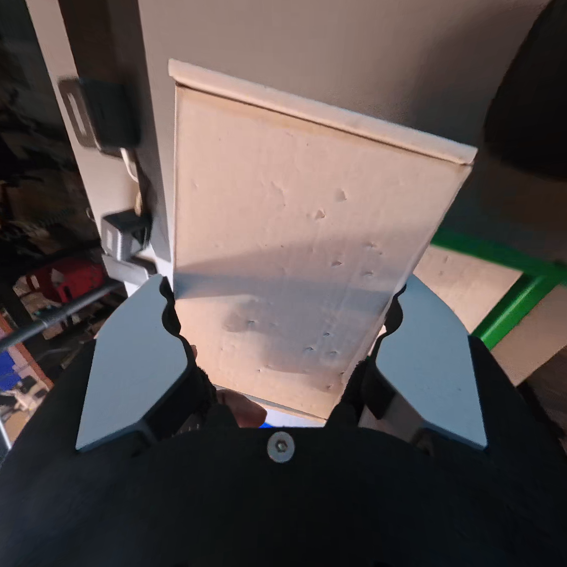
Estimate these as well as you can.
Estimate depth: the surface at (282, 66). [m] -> 0.244m.
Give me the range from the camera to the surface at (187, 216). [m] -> 0.100m.
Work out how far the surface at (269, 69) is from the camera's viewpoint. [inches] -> 9.8in.
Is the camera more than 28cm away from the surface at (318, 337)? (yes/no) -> No.
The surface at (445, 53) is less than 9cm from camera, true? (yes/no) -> No.
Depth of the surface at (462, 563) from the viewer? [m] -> 0.036m.
